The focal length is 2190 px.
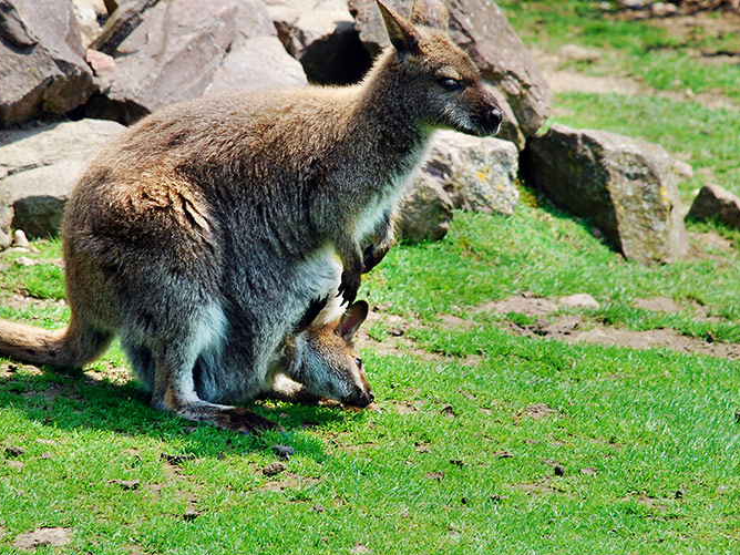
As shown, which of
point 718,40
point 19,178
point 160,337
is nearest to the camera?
point 160,337

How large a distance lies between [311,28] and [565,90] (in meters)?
6.66

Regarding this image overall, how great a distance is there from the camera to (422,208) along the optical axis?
1853cm

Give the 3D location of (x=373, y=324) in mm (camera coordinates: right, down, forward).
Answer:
(28, 338, 15916)

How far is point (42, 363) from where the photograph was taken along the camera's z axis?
1253cm

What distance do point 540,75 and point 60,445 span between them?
1213 cm

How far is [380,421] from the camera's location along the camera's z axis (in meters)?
12.4

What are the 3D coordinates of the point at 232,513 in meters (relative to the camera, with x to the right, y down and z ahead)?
(-0.62, 1.07, 9.88)

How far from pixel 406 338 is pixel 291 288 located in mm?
3232

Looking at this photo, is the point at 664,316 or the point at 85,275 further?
the point at 664,316

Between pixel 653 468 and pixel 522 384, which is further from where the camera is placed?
pixel 522 384

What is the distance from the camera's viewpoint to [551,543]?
9.98 m

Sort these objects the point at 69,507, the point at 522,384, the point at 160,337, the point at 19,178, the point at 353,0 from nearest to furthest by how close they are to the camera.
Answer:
the point at 69,507 → the point at 160,337 → the point at 522,384 → the point at 19,178 → the point at 353,0

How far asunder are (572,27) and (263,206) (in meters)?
19.0

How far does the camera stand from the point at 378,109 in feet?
40.7

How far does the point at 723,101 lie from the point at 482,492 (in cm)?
1726

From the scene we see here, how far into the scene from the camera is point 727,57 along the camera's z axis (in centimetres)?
2951

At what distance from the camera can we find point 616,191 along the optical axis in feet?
65.7

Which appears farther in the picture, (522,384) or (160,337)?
(522,384)

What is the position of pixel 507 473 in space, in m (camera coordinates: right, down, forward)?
(0.71, 1.01, 11.37)

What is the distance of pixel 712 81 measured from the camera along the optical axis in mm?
27966

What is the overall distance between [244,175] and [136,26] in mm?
7479

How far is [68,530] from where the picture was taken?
935 centimetres
